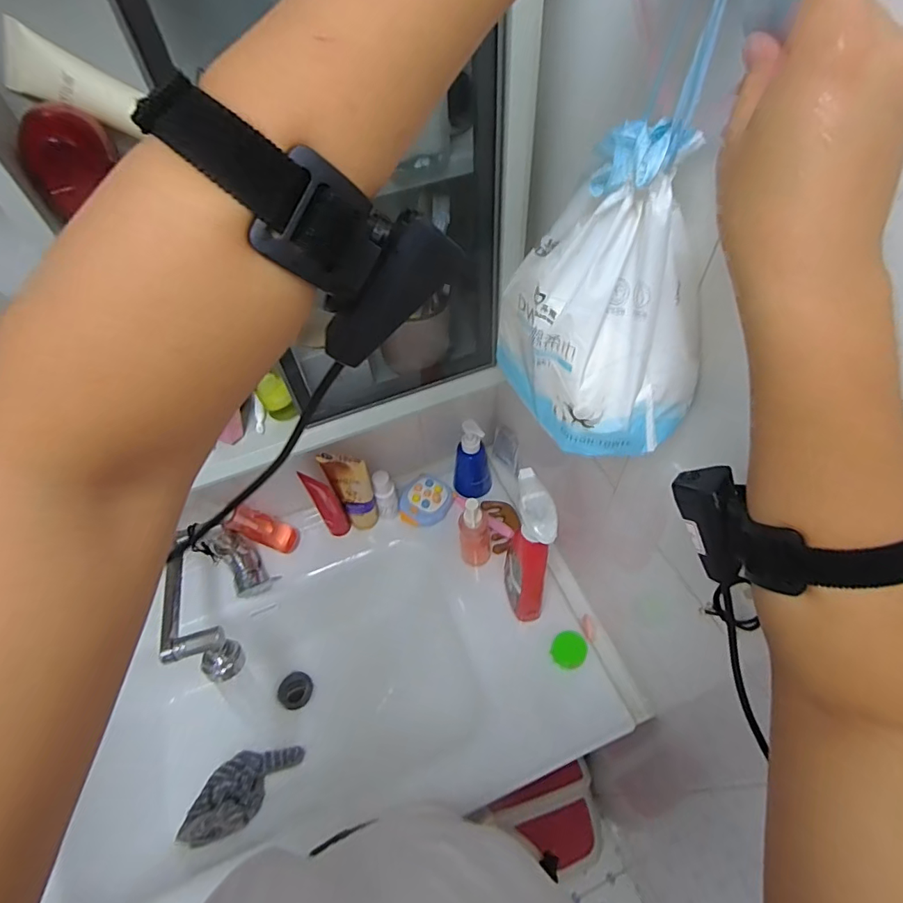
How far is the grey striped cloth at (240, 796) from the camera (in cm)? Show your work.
Endpoints: (277, 749), (192, 848)
True size ≈ 19.2 cm
Apparent size = √((277 - 192)² + (848 - 749)²) = 130 px
Focal length ≈ 490 px
Distance = focal length · true size / apparent size = 490 · 19.2 / 130 = 72.4 cm
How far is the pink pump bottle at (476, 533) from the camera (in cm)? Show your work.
Endpoints: (471, 498), (477, 567)
True size ≈ 10.5 cm
Apparent size = √((477 - 471)² + (567 - 498)²) = 69 px
Distance = focal length · true size / apparent size = 490 · 10.5 / 69 = 74.6 cm
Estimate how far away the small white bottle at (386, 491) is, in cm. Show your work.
Endpoints: (380, 470), (391, 519)
True size ≈ 8.3 cm
Apparent size = √((391 - 380)² + (519 - 470)²) = 50 px
Distance = focal length · true size / apparent size = 490 · 8.3 / 50 = 81.3 cm
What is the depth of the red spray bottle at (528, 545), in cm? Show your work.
Endpoints: (540, 481), (520, 621)
True size ≈ 18.9 cm
Apparent size = √((540 - 520)² + (621 - 481)²) = 141 px
Distance = focal length · true size / apparent size = 490 · 18.9 / 141 = 65.7 cm
